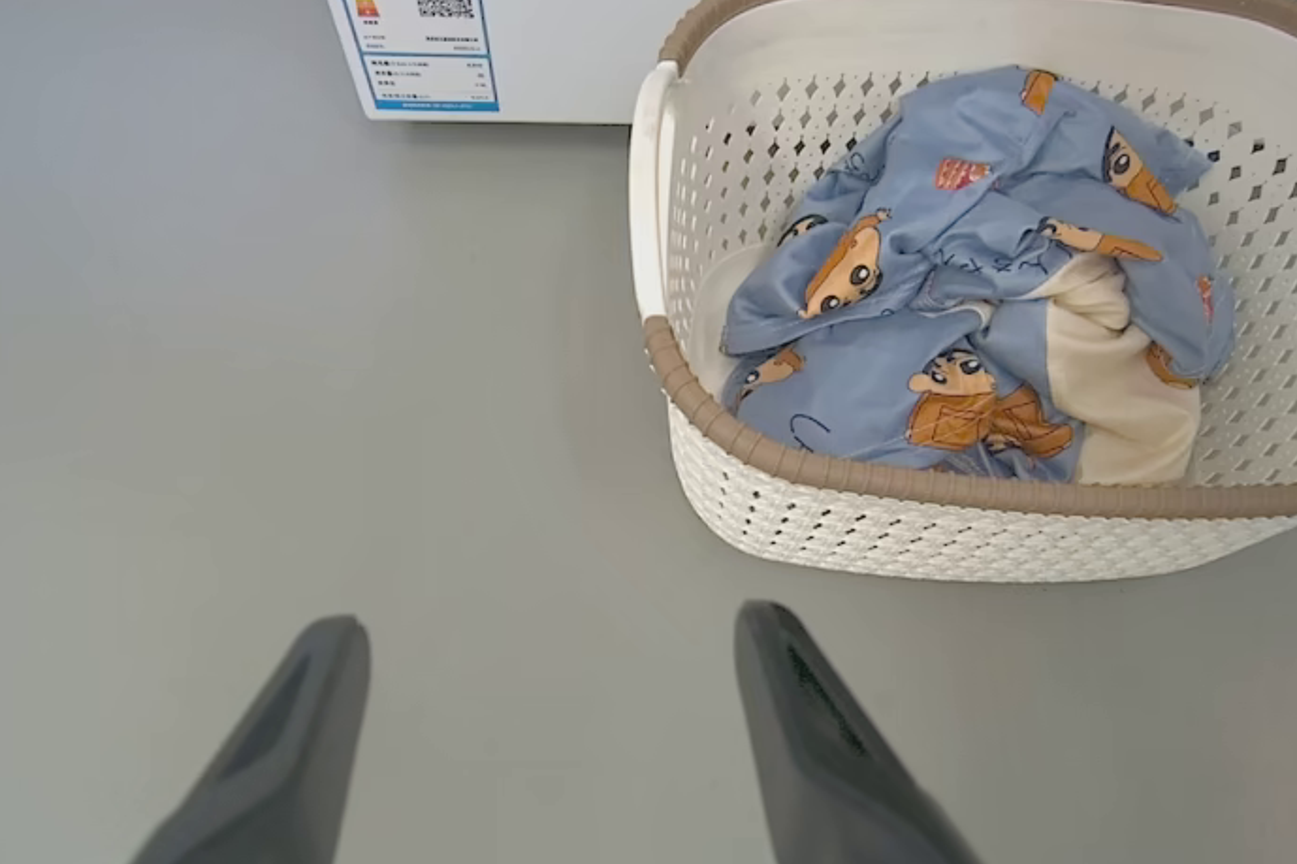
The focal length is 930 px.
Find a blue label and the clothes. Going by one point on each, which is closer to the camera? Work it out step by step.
Blue label: at (409, 14), depth: about 40.1 cm
Clothes: at (977, 287), depth: about 34.0 cm
Depths: 34.0 < 40.1
Answer: clothes
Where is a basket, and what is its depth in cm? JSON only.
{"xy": [1073, 501], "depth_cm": 26.2}
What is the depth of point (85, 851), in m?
0.35
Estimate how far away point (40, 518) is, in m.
0.41
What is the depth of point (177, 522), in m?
0.41
